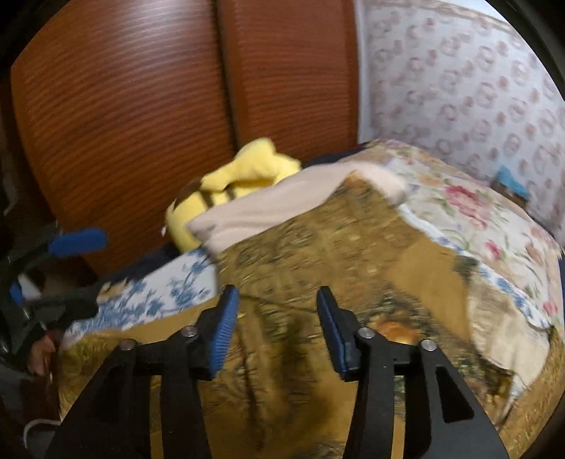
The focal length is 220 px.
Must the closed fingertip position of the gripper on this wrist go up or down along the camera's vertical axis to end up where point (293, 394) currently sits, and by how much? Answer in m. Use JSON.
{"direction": "down", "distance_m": 0.070}

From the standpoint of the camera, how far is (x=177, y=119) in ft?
1.716

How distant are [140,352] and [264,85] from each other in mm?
763

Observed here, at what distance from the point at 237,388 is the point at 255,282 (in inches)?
3.31

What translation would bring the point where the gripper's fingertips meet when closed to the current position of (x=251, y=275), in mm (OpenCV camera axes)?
(-21, -4, 42)

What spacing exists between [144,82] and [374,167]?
60.0cm

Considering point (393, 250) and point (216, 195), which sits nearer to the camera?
point (393, 250)

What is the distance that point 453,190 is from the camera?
0.757 meters

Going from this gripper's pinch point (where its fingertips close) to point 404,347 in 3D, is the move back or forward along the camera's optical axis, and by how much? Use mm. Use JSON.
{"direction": "back", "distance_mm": 63}

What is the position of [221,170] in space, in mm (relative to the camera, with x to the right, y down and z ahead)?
(-127, -147, 471)

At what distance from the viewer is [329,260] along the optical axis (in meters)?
0.170

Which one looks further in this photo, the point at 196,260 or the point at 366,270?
the point at 196,260

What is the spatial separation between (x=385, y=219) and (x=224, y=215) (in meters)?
0.160

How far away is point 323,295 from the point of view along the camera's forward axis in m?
0.107

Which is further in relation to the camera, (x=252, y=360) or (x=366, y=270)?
(x=366, y=270)

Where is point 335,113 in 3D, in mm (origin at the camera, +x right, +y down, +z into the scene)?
(277, -568, 885)

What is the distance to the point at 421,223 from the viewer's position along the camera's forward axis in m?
0.235

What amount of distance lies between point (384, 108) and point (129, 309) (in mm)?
2153

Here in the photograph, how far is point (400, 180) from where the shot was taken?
0.242 metres

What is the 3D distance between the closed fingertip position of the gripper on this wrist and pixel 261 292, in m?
0.036

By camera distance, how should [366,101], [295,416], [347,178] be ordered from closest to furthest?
[295,416] < [347,178] < [366,101]

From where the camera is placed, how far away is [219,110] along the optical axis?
593 mm

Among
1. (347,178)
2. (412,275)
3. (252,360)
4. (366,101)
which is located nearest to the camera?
(252,360)

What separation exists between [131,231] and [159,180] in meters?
0.186

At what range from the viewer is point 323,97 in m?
0.790

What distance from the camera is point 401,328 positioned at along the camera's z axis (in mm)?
138

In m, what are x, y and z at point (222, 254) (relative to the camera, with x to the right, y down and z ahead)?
(-0.050, 0.018, 0.196)
